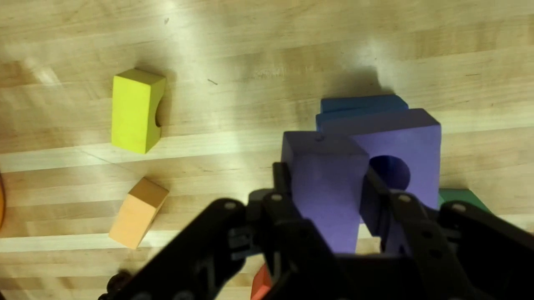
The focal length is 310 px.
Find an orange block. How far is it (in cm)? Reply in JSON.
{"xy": [134, 217], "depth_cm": 35.6}
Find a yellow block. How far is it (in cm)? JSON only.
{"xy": [131, 112], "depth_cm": 29.7}
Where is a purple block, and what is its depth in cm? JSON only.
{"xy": [328, 195], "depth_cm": 15.4}
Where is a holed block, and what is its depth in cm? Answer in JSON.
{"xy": [421, 154], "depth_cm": 20.2}
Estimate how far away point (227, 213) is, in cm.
11.2
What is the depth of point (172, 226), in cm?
40.3
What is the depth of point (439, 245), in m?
0.091
